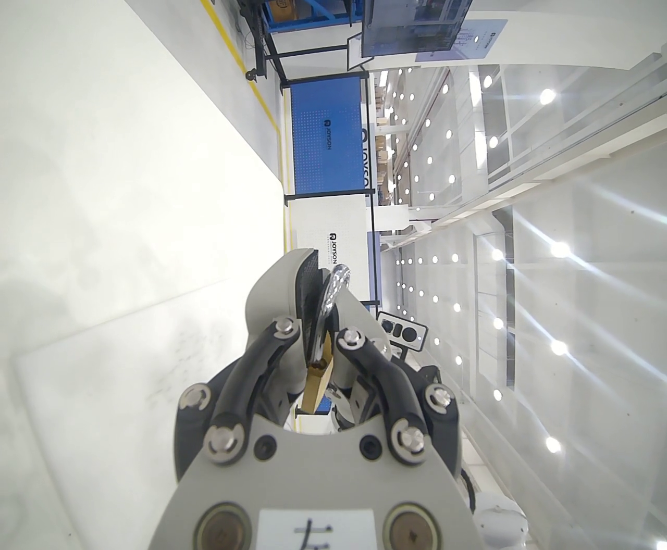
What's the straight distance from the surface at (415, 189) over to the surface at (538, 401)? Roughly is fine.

Somewhere around 227 in.

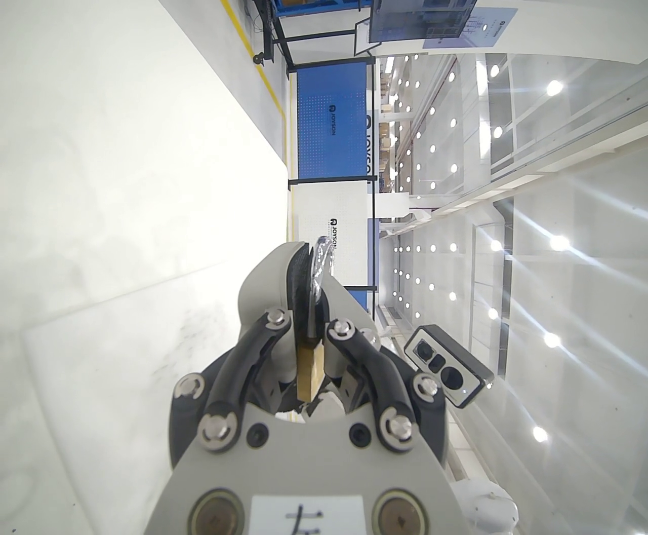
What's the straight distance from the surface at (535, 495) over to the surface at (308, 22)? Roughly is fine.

Somewhere around 316 in.

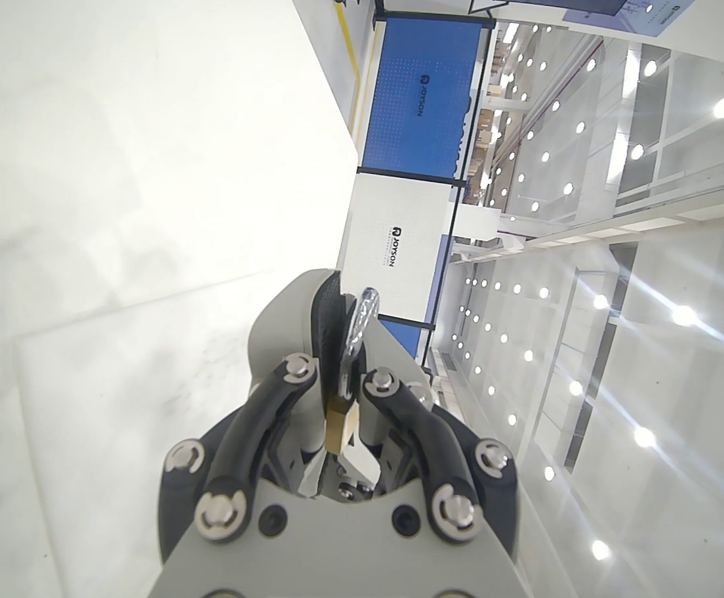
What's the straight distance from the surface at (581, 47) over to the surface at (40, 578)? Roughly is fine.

Somewhere around 297 in.

